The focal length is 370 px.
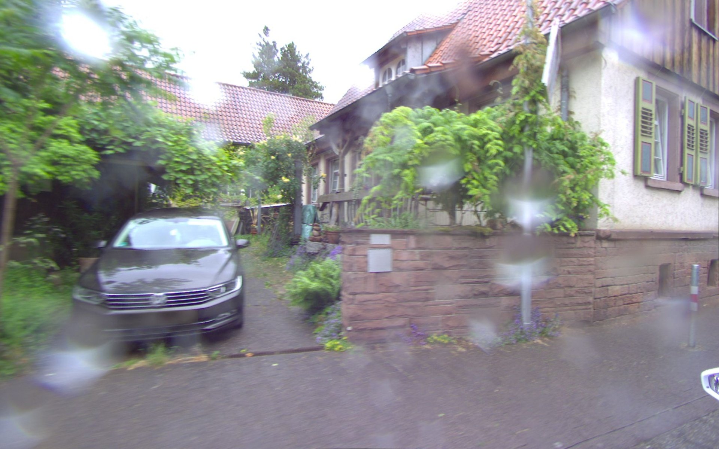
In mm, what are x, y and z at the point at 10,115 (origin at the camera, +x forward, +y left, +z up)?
(5415, 5165, 1585)

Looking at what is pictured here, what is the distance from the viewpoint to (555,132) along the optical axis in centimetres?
495

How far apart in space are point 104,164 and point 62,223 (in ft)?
5.46

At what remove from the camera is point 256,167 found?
35.1 ft

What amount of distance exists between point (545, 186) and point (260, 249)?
9.03 meters

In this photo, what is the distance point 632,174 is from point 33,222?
31.4 ft

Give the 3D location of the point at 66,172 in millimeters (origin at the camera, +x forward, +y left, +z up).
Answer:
(5483, 4394, 786)

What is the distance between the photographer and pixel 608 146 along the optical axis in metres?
5.43

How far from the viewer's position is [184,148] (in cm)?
682

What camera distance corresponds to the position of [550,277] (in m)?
5.07

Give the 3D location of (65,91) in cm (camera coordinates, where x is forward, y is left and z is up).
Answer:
(392, 315, 139)

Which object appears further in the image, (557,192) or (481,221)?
(481,221)

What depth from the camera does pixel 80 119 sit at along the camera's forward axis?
250 inches

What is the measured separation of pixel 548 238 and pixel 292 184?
774cm

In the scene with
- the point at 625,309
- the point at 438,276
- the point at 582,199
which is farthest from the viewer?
the point at 625,309

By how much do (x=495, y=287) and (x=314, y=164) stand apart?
10.4m

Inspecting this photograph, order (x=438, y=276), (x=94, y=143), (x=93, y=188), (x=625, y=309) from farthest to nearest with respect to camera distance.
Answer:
(x=93, y=188) → (x=94, y=143) → (x=625, y=309) → (x=438, y=276)

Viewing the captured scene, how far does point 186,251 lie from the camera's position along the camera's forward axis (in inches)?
270

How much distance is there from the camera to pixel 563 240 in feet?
16.9

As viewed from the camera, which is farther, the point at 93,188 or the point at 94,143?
the point at 93,188

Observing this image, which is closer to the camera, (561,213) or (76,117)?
(561,213)

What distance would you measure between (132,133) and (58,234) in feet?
7.46

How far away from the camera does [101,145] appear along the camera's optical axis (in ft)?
21.8
